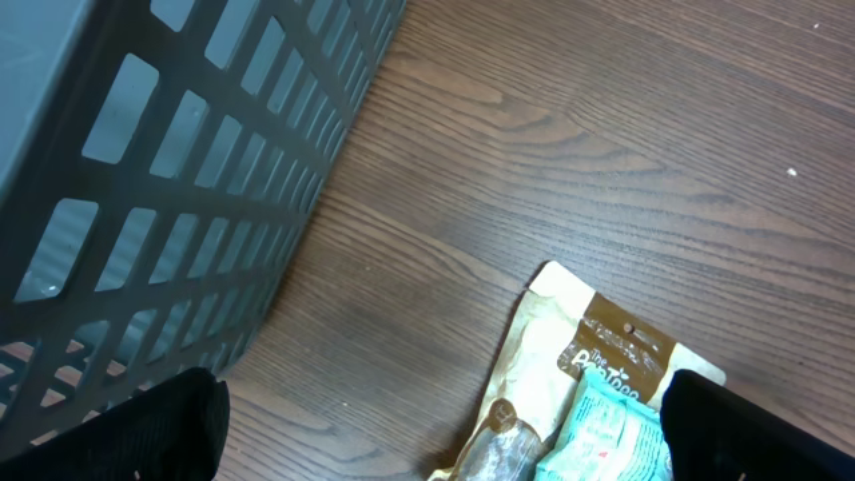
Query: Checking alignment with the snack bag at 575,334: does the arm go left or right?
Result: right
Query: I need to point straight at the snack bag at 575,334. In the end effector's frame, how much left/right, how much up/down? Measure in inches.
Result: right 4.1 in and down 4.9 in
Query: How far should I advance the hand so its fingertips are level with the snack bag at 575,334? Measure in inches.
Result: 7.1 in
